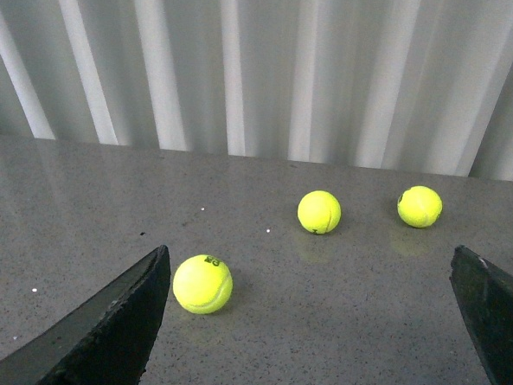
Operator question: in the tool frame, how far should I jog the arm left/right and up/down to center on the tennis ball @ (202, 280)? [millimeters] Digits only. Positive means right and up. -90, -211
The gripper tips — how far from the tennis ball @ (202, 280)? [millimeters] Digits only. 306
